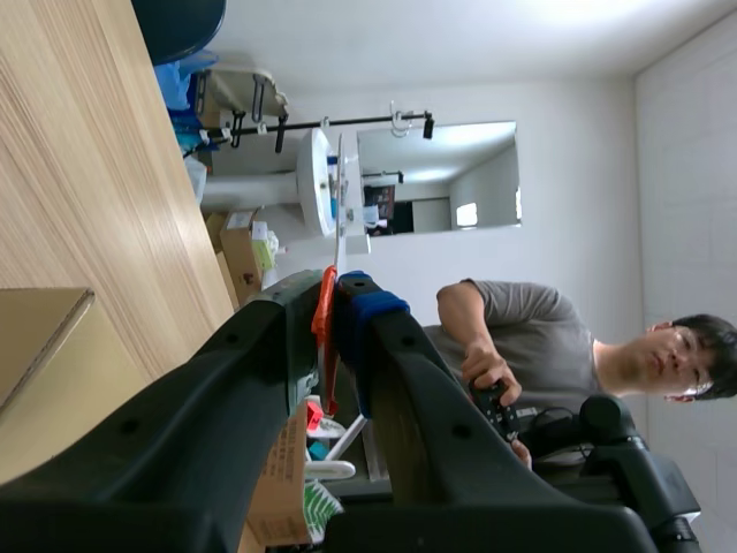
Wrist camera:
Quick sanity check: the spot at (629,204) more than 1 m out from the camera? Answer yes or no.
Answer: Yes
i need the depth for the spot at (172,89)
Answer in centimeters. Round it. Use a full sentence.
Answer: Measured from the camera, the spot at (172,89) is 155 cm away.
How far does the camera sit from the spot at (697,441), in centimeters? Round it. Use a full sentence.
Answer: From where the picture was taken, the spot at (697,441) is about 217 cm away.
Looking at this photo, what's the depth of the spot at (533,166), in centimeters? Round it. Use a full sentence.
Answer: The estimated depth of the spot at (533,166) from the camera is 241 cm.
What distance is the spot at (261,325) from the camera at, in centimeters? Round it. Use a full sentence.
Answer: In this image, the depth of the spot at (261,325) is roughly 9 cm.
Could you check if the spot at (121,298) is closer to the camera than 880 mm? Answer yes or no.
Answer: Yes
